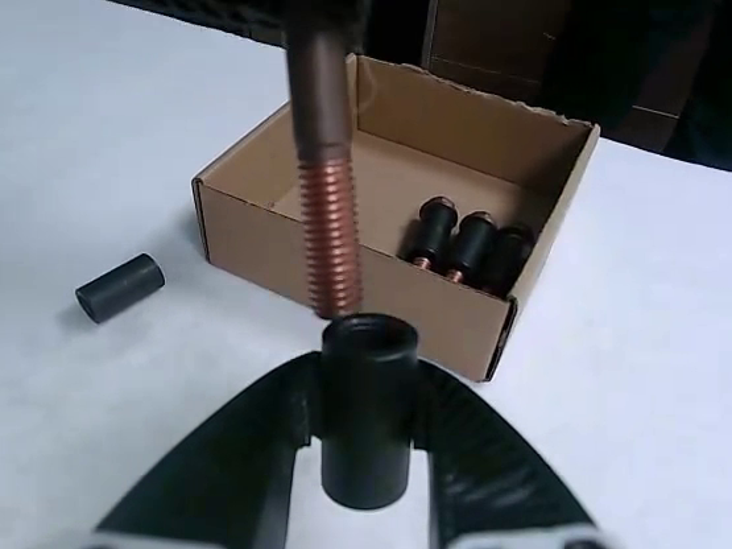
Depth to the loose black sleeve located at (120, 287), please. Report lengths in metres. Reply in plain English.
The camera is separated from the loose black sleeve located at (120, 287) by 0.270 m.
The point at (201, 517) or the box located at (408, 304): which one is farther away from the camera? Reply in plain English.
Of the pair the point at (201, 517) and the box located at (408, 304), the one farther out is the box located at (408, 304).
The point at (61, 335) is how far from the camera in metres? Reply in plain English.
From the viewpoint of this photo, the point at (61, 335) is 0.262 m away.
